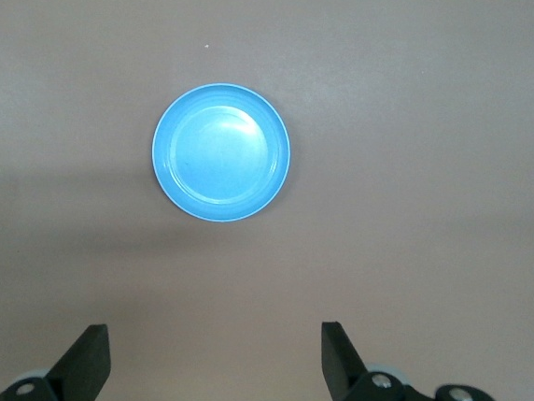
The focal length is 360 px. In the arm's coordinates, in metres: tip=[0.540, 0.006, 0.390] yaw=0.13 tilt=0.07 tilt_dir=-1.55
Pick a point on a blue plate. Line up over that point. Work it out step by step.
Blue plate: at (220, 152)
Where the gripper would land: (231, 191)
Gap right in the image ≈ -0.015 m
Gap up in the image ≈ 0.057 m
Image right, in the arm's axes = (cos(yaw), sin(yaw)) = (cos(0.13), sin(0.13)) = (0.992, 0.130)
Image up, in the arm's axes = (-sin(yaw), cos(yaw)) = (-0.130, 0.992)
Move = gap right × image right + gap up × image up = -0.015 × (0.992, 0.130) + 0.057 × (-0.130, 0.992) = (-0.022, 0.055) m
Goal = tip + move = (0.540, 0.006) + (-0.022, 0.055) = (0.518, 0.061) m
Length of the move = √((-0.022)² + 0.055²) = 0.059 m
Lined up before the move (within 0.02 m)? 0.059 ≥ 0.02, so no
